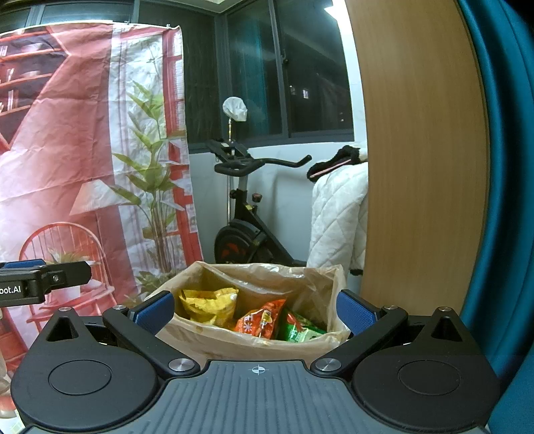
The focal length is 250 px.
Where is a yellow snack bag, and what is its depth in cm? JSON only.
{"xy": [214, 308], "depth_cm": 45.9}
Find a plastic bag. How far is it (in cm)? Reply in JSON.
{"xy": [310, 291], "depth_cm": 47.4}
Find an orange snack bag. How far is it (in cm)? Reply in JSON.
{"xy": [258, 323], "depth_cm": 43.0}
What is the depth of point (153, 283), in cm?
113.7
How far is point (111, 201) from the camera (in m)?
0.934
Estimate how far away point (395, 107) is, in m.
0.482
